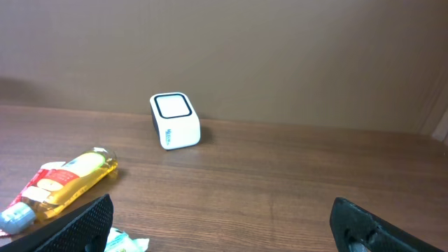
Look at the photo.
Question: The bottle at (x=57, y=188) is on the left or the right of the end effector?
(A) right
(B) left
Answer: B

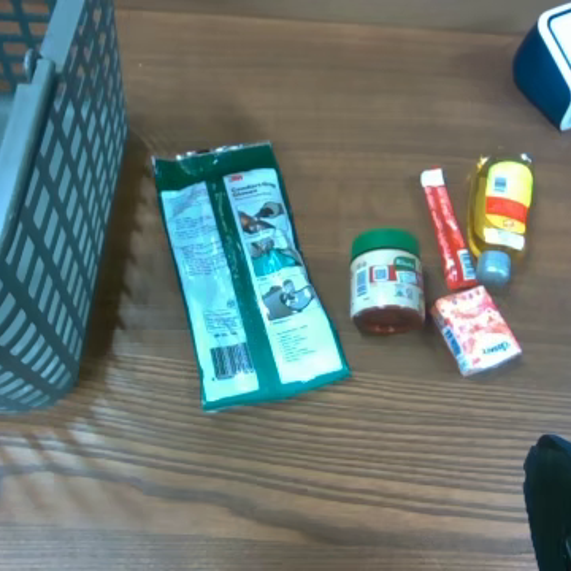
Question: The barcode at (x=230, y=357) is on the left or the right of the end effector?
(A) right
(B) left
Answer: B

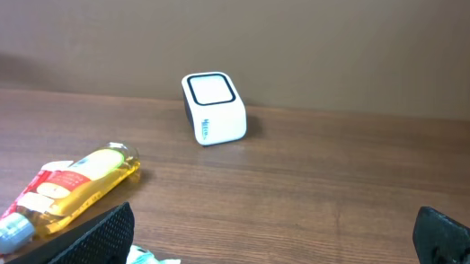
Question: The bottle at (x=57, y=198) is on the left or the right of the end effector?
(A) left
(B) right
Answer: A

